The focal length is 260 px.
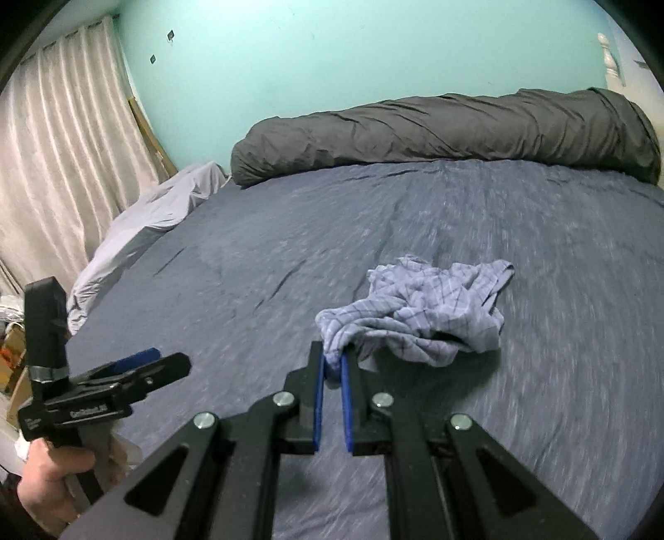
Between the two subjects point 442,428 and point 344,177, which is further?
point 344,177

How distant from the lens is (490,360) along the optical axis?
0.772 feet

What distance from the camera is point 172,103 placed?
1.141m

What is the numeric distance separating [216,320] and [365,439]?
1.383ft

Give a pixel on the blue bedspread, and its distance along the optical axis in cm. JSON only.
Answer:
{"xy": [248, 270], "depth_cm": 51.2}

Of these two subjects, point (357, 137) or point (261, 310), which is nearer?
point (261, 310)

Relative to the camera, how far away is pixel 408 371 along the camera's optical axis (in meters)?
0.263

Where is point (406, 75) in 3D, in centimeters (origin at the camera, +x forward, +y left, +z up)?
(72.3, -29.5, 81.9)

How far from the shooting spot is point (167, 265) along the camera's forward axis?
69.1cm

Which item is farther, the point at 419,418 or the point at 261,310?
the point at 261,310

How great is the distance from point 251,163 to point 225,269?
1.922 feet

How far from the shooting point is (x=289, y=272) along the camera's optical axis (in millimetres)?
458

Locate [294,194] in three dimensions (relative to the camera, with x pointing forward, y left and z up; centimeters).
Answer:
(76.7, 12.1, 28.2)

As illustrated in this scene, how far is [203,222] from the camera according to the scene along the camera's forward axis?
34.84 inches

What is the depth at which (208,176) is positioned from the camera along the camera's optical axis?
1.179m

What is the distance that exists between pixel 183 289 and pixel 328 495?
541 millimetres

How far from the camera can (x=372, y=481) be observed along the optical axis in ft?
0.611

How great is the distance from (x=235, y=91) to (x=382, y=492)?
1585 millimetres

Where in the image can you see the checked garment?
[419,315]
